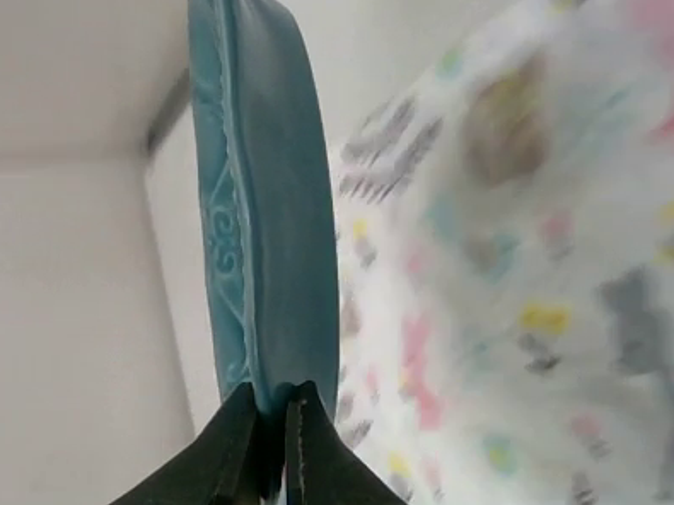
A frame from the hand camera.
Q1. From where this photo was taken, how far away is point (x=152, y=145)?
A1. 36 inches

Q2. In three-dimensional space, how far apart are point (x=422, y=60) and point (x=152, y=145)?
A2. 23 inches

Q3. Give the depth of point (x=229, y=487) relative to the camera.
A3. 3 inches

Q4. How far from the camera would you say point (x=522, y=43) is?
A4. 13 inches

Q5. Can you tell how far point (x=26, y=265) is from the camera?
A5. 34 inches

